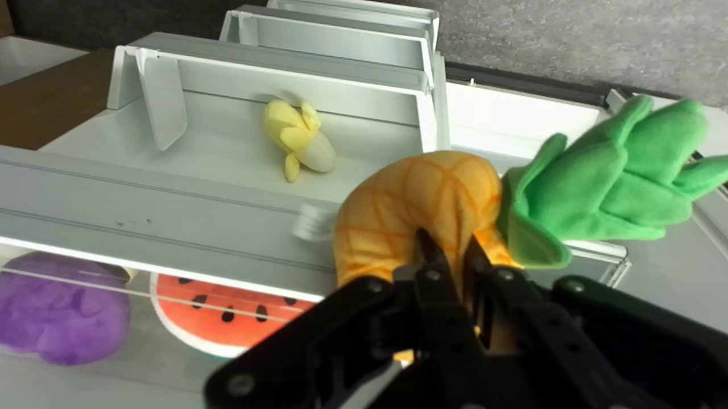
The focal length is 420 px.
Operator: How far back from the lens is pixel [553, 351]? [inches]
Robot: ~3.4 in.
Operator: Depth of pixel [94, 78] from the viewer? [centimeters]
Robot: ~131.8 cm.
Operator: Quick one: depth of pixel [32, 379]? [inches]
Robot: ~12.7 in.
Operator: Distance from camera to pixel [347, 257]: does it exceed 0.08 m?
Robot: Yes.
